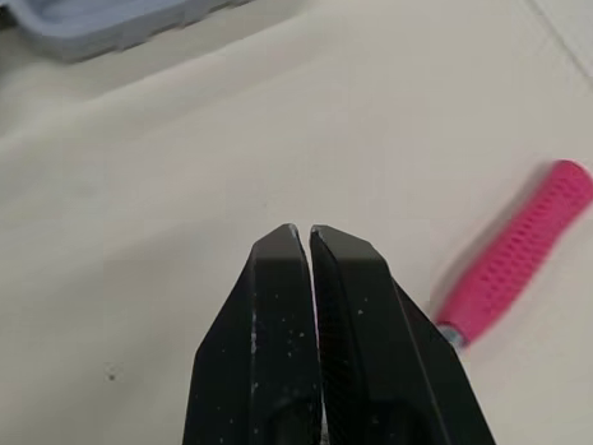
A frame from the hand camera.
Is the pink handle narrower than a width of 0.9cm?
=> No.
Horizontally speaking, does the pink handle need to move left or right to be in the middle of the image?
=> Left.
